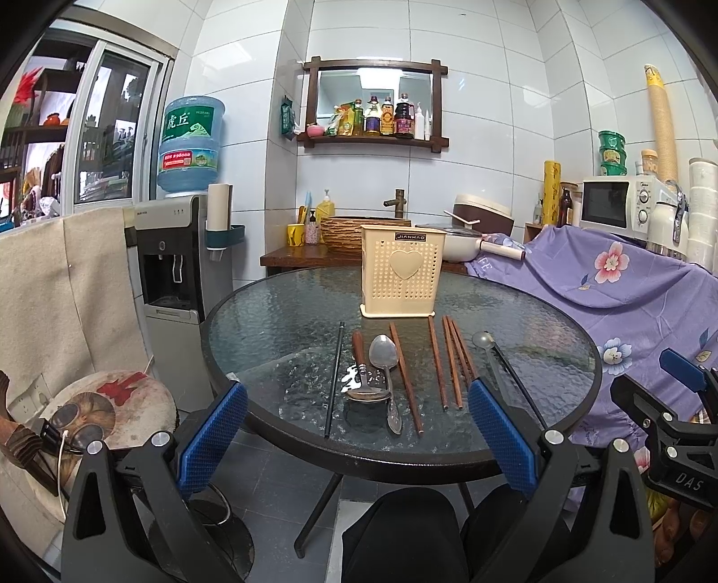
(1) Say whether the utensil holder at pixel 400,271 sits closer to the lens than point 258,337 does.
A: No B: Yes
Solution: A
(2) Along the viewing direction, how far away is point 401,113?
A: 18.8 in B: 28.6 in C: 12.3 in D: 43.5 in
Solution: D
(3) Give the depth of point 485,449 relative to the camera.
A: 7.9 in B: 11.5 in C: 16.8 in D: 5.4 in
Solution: A
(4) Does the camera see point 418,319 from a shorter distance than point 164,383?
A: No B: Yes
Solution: B
